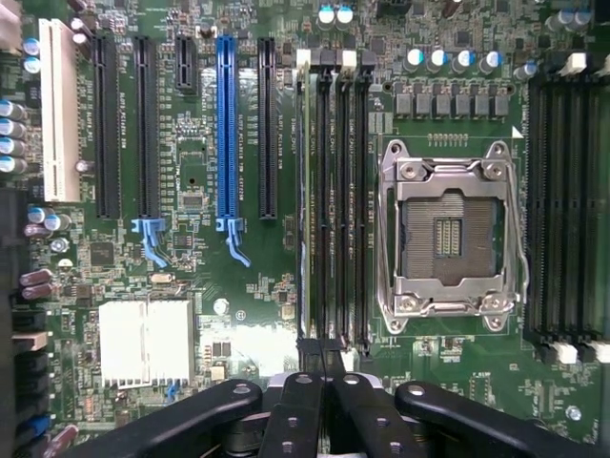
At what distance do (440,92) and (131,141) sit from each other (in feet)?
0.539

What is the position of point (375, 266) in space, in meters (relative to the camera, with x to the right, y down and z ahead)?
(0.038, 0.018, 0.199)

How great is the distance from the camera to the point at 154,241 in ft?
0.611

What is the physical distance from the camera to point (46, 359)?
0.194 meters

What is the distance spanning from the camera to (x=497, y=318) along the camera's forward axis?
0.669ft

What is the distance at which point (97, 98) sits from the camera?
0.185 m

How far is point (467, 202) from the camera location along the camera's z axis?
0.649 feet

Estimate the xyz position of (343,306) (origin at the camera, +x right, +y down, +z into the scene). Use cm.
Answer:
(2.1, 3.9, 19.9)

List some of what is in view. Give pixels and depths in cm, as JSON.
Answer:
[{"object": "CPU socket", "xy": [449, 234], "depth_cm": 19.9}]

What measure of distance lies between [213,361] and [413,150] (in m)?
0.155

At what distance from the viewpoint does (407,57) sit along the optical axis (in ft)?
0.622

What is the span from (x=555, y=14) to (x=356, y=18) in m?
0.107

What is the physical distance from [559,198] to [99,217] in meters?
0.240

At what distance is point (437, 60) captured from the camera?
19.0 centimetres

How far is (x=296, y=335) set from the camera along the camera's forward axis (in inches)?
7.90
